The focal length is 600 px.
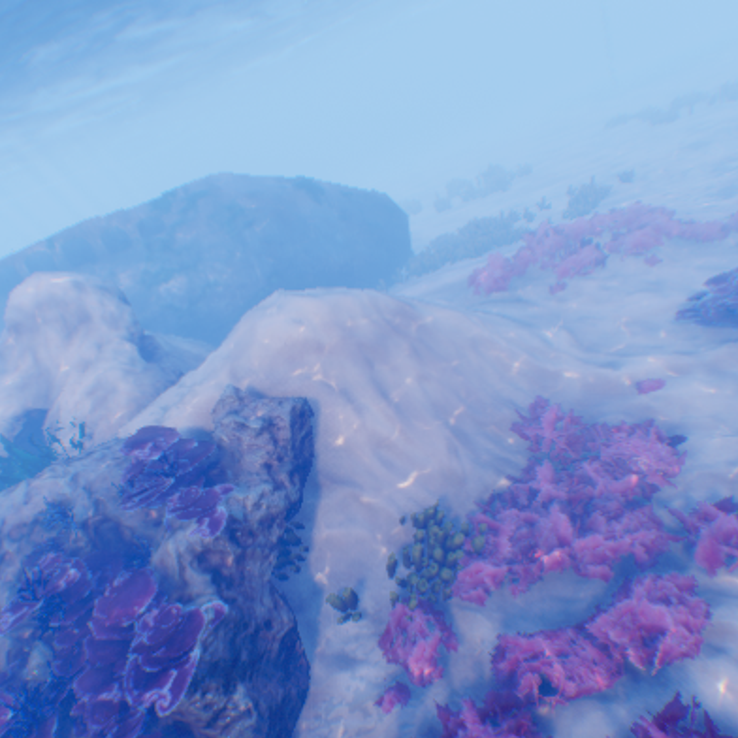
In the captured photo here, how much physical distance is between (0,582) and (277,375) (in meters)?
5.64

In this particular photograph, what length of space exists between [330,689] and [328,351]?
5546 mm

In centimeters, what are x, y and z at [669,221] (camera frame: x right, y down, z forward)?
(830, -398, 1846)

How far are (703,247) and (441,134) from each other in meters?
69.4

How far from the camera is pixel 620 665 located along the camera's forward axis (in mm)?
7254

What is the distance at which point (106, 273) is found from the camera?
810 inches

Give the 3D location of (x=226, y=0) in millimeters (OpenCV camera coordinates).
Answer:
(-6535, -16245, 28522)

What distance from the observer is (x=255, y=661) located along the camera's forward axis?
7.39 meters

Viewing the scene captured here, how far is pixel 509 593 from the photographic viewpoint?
29.0 feet

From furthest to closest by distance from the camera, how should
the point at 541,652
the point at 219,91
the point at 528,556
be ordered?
the point at 219,91 → the point at 528,556 → the point at 541,652

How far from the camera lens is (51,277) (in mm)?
14789

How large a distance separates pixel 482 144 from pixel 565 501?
52.8 m

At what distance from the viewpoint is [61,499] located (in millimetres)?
9523

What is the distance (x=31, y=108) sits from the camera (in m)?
31.5

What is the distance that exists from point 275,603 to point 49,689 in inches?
127

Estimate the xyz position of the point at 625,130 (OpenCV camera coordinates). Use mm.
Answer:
(14166, -13040, 37338)

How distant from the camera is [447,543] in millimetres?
9367

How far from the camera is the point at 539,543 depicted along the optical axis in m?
9.19

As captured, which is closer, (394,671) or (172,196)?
(394,671)

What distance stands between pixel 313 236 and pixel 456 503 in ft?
44.0

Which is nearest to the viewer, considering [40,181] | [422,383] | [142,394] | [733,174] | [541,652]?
[541,652]

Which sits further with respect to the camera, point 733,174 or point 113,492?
point 733,174

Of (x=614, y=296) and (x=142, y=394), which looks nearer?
(x=142, y=394)
